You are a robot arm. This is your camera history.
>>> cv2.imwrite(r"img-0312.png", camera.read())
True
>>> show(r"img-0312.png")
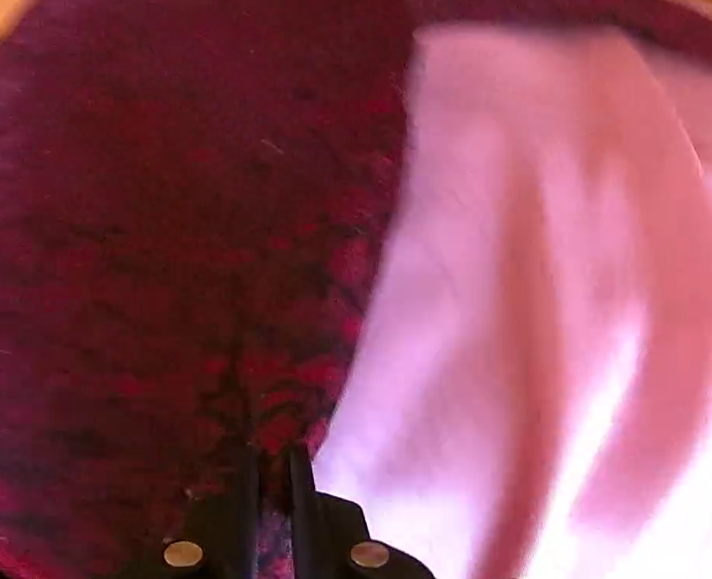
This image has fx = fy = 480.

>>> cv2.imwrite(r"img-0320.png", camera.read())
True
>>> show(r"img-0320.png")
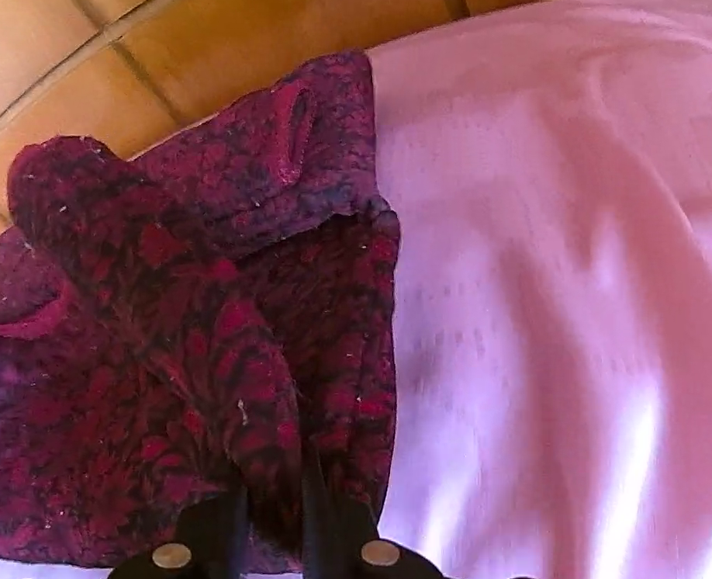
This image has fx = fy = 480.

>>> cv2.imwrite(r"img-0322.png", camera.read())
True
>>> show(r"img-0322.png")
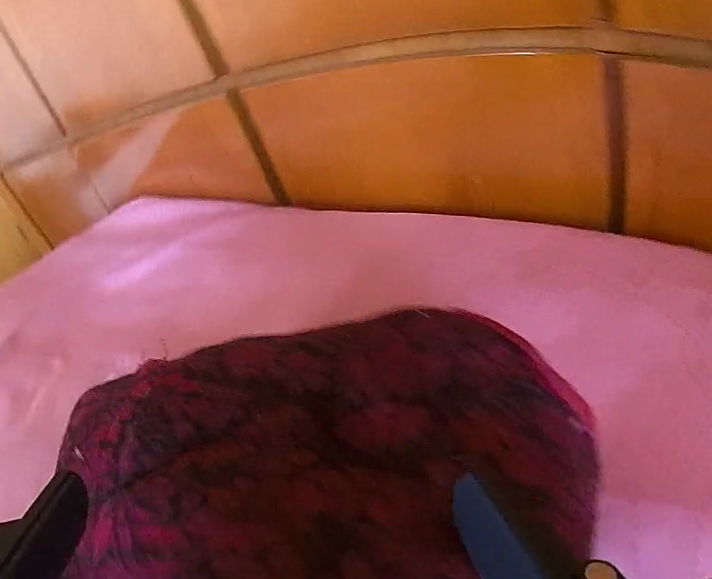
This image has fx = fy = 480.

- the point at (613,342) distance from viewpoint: 25.1 cm
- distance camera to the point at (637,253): 30.6 cm
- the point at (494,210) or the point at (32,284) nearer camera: the point at (494,210)
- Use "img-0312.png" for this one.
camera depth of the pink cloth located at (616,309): 18.9 cm
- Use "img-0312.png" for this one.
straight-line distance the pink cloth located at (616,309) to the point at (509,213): 6.6 cm
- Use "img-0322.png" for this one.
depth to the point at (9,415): 35.3 cm
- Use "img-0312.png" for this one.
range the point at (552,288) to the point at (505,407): 5.7 cm
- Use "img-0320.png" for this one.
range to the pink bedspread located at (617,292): 20.4 cm
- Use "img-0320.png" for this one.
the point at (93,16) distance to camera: 47.6 cm
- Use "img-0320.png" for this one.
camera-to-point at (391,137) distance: 34.2 cm
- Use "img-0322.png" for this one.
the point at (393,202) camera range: 47.5 cm
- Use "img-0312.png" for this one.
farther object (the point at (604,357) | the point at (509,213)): the point at (509,213)
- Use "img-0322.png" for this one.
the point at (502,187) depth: 40.4 cm
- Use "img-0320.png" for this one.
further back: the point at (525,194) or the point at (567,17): the point at (567,17)
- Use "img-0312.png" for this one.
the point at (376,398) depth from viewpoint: 18.3 cm
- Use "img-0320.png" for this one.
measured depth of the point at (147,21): 50.0 cm
